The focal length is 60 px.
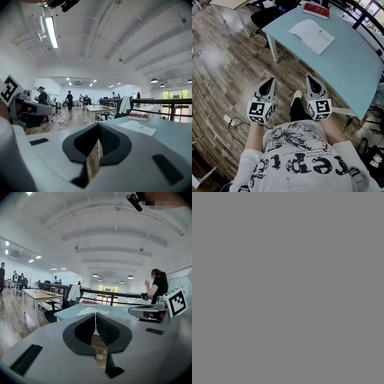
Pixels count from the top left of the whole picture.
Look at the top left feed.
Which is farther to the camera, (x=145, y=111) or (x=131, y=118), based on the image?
(x=145, y=111)

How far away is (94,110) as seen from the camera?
139.5 centimetres

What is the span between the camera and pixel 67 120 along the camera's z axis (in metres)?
2.479

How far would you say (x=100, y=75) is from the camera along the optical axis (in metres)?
3.220

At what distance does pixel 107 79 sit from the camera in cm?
336.4

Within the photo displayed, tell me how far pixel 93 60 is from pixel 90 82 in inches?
89.92

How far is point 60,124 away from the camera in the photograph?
6.616 feet

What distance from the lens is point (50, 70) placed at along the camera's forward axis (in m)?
2.454

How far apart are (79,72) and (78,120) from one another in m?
2.457

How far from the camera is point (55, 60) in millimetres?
2526

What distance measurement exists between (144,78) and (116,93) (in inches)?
138.13

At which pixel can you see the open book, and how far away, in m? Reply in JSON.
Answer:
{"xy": [140, 128], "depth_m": 0.396}

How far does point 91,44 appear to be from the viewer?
193.0 centimetres

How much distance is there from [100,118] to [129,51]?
4105 millimetres

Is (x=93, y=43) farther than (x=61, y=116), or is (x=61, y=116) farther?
(x=61, y=116)

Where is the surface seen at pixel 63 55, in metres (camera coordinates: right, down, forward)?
(-1.832, -2.229, 2.496)

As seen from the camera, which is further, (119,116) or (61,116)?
(61,116)

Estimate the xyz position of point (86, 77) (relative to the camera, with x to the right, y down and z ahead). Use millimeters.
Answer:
(-525, -1022, 2980)
